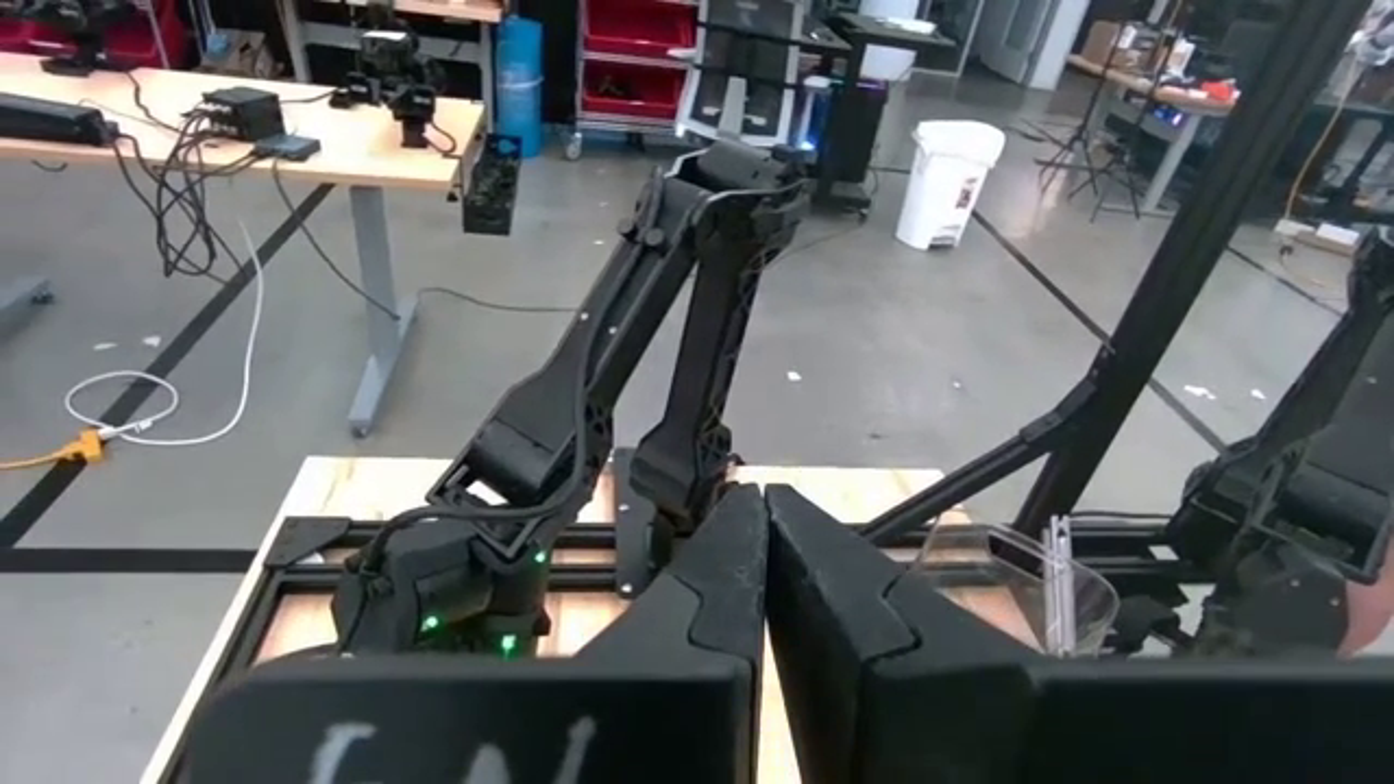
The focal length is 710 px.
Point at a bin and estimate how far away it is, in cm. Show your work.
Position in the image: (955, 144)
Edges: (939, 244), (962, 122)
Apparent size = √((962 - 939)² + (244 - 122)²) = 124 px
Physical size ≈ 61.6 cm
Depth = focal length × physical size / apparent size = 710 × 61.6 / 124 = 352.7 cm
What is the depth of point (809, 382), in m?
2.590
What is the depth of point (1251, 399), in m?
2.946
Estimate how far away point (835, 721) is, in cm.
7.0
